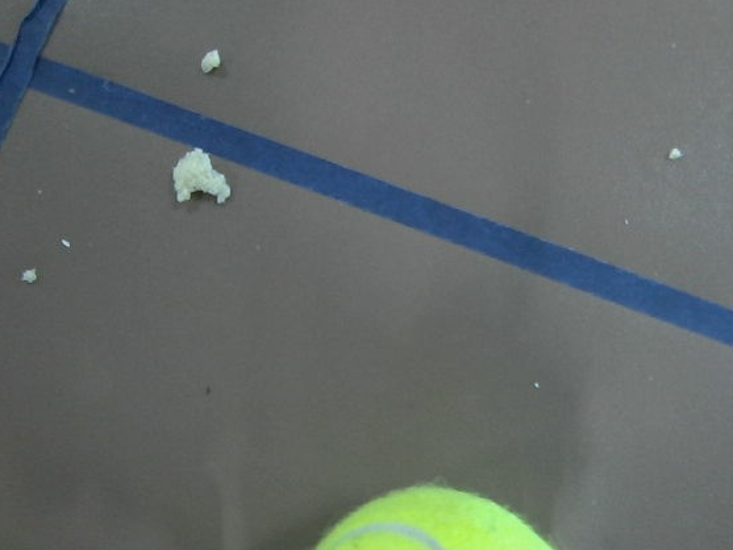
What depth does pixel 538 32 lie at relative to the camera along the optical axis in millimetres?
180

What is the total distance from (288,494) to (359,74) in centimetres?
12.1

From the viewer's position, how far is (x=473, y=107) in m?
0.178

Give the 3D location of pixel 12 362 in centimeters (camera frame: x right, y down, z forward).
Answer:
(-9.9, 2.5, 17.1)

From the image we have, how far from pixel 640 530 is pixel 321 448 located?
0.090m

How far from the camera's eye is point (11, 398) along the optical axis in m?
0.170

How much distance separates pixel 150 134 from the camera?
177 mm

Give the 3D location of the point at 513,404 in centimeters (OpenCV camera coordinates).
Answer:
(4.1, 3.6, 16.9)

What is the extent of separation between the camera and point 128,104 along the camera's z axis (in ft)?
0.584

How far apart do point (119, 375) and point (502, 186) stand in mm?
121

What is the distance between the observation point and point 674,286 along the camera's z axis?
17.3 cm

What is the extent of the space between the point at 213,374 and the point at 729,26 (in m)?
0.182

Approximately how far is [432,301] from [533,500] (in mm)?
61

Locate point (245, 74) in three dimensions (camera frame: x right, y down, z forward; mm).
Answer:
(-35, -59, 179)

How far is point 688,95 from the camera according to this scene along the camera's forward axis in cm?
17.9

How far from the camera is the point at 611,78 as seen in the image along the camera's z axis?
0.179 m

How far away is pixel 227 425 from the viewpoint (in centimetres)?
16.9

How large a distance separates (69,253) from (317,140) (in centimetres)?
7.8
